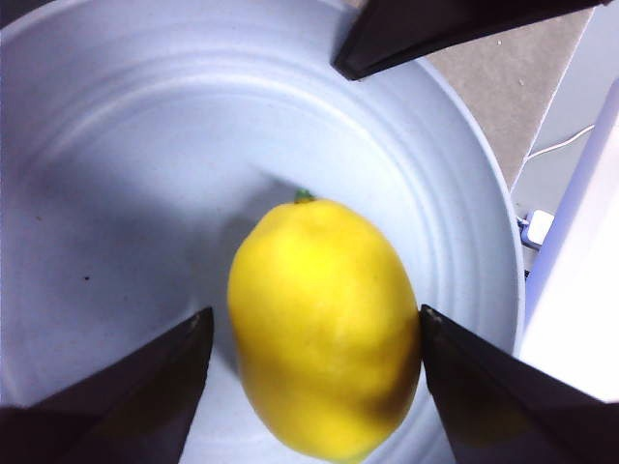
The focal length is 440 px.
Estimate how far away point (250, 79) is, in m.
0.183
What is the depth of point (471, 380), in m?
0.090
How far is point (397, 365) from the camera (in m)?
0.115
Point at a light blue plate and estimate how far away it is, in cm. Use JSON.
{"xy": [164, 120], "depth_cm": 17.6}
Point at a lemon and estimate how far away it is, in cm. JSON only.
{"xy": [323, 306], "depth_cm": 11.5}
